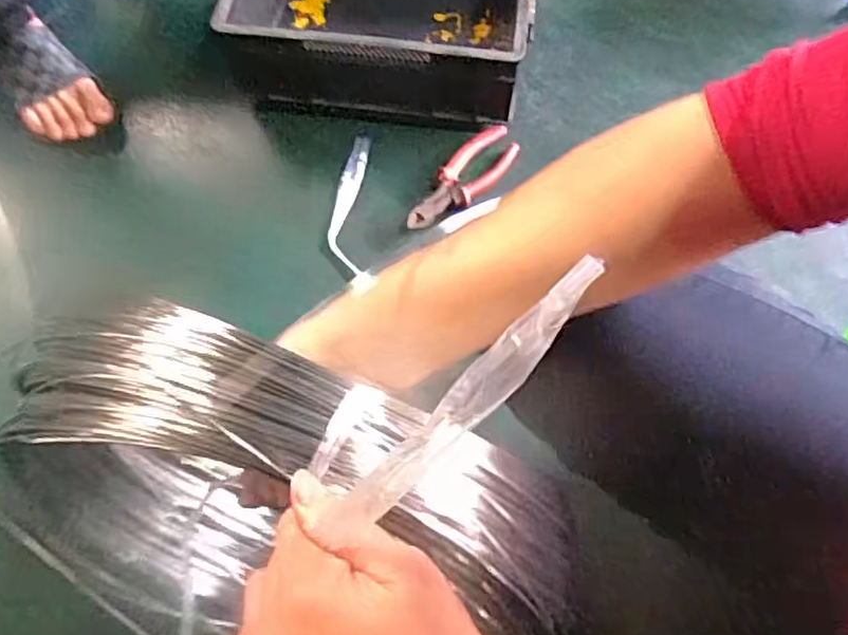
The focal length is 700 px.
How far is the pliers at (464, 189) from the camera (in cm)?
79.6
